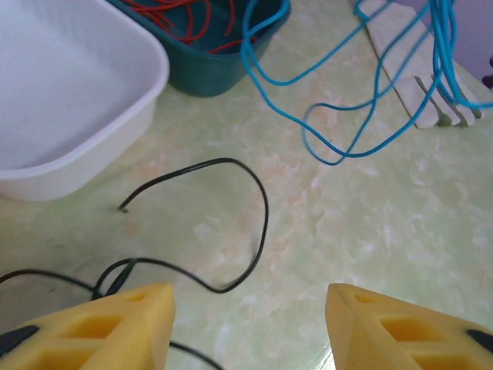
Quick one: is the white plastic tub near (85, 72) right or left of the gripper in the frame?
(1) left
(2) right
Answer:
1
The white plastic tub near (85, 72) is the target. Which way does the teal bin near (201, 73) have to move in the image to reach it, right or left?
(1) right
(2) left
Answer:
2
